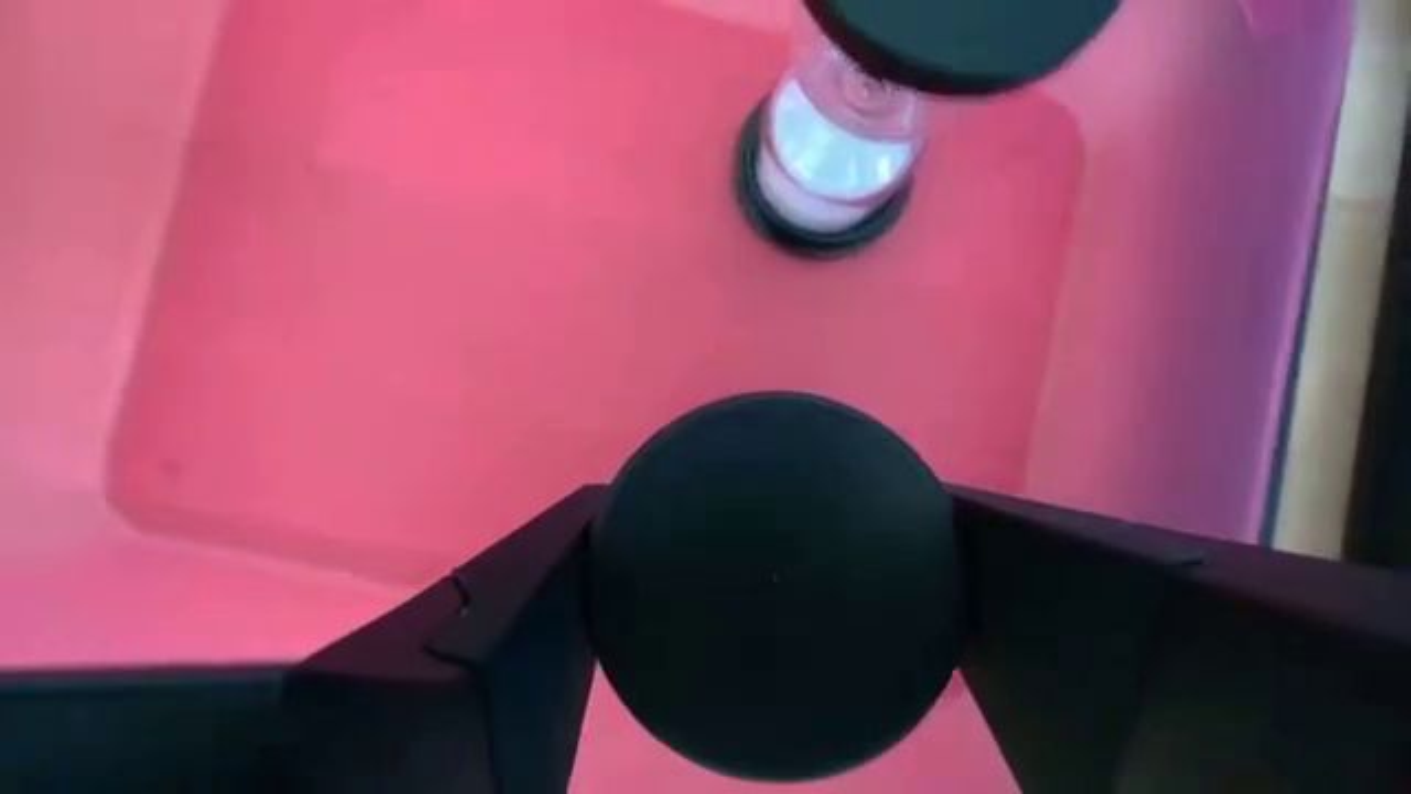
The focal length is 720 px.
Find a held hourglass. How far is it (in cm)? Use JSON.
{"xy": [770, 585], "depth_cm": 8.3}
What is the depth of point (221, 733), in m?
0.035
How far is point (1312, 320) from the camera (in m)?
0.197
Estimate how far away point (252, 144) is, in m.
0.187
